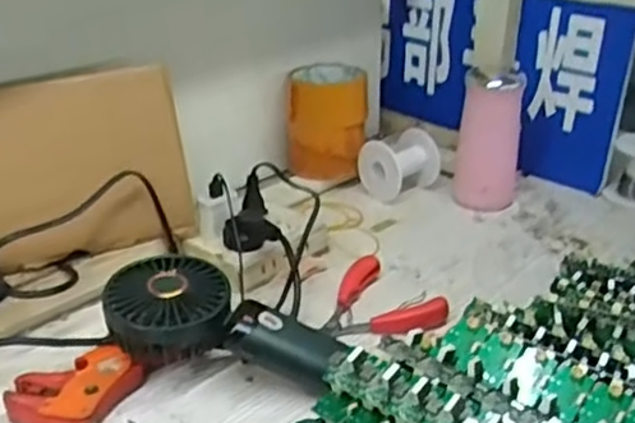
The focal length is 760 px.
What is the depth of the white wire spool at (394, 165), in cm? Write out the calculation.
Opposite edges: (359, 177), (440, 153)
Real size ~ 9.2 cm
Size in pixels = sqrt((440 - 359)**2 + (177 - 153)**2) = 84 px
Distance from the camera = focal length * real size / size in pixels = 760 * 9.2 / 84 = 83.2 cm
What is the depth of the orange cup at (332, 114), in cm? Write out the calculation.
Opposite edges: (327, 63), (327, 180)
Real size ~ 12.8 cm
Size in pixels = 180 - 63 = 117 px
Distance from the camera = focal length * real size / size in pixels = 760 * 12.8 / 117 = 83.1 cm
